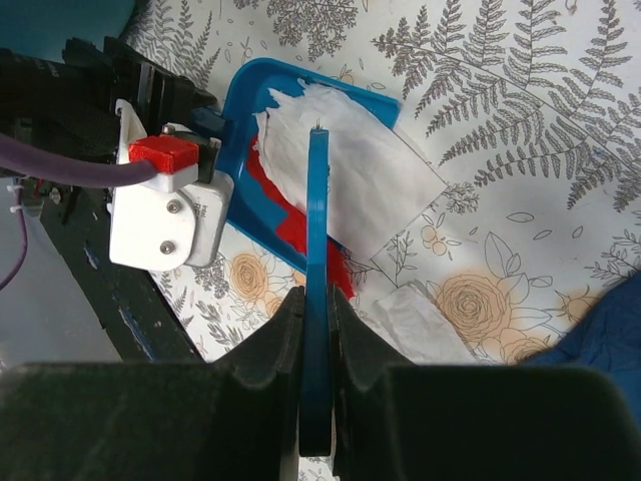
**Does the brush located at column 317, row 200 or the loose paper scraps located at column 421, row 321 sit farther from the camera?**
loose paper scraps

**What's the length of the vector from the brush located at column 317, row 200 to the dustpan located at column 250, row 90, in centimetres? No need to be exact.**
17

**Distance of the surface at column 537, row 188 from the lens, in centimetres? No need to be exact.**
19

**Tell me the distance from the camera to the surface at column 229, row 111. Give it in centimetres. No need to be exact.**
28

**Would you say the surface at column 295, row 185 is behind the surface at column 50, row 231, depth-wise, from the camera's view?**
No.

